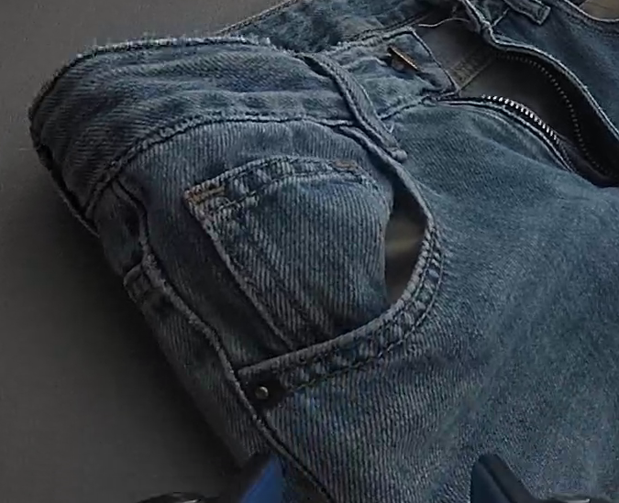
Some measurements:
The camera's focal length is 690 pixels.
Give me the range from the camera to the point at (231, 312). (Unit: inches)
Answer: 7.3 inches or so.
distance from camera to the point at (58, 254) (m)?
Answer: Roughly 0.227 meters.
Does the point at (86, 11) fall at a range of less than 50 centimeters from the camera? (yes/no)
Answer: Yes
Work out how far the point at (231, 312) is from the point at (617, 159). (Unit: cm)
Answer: About 19.9 centimeters.
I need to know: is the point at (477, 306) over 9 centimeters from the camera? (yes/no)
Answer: Yes
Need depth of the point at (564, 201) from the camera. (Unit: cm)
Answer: The point at (564, 201) sits about 24.3 centimeters away.
